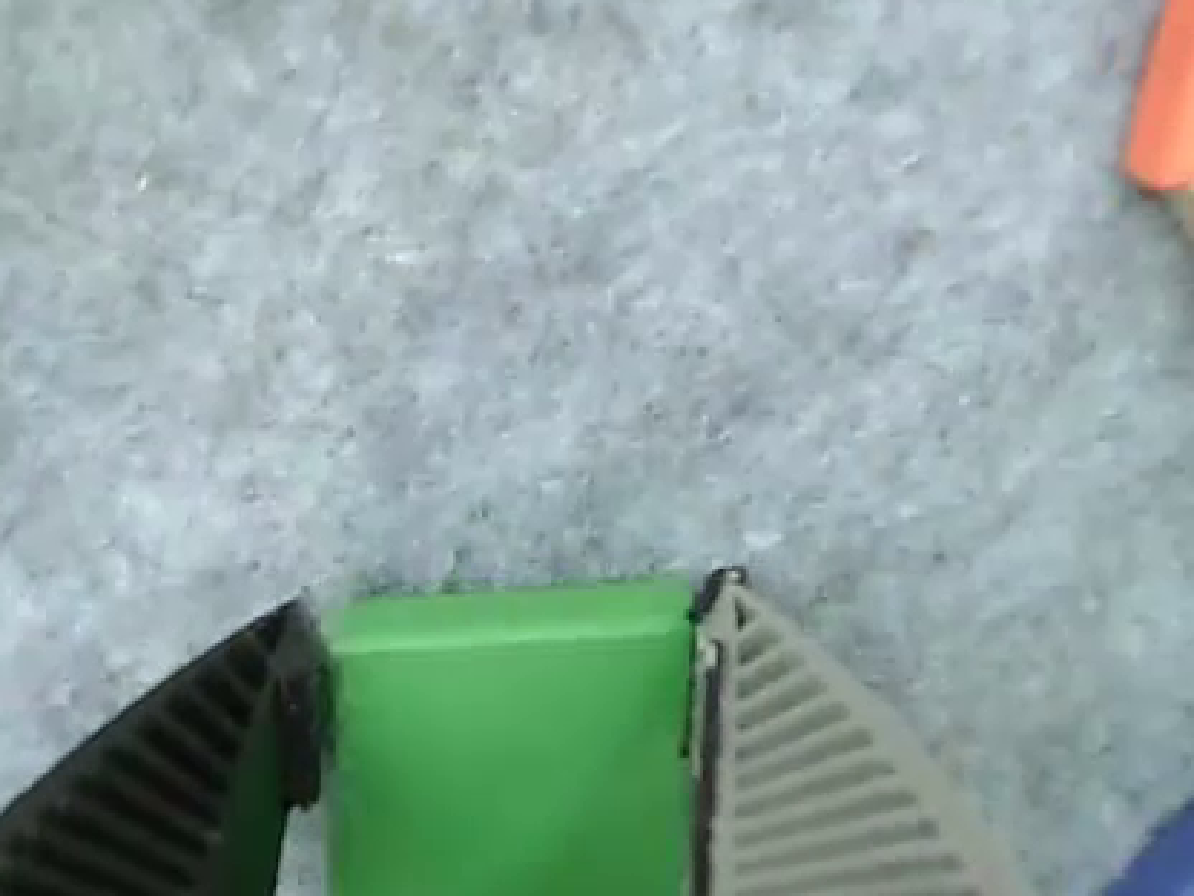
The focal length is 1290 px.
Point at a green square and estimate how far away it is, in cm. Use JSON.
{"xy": [512, 776], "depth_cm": 12.5}
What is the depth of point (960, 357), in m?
0.117
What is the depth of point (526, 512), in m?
0.124
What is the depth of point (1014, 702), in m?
0.132
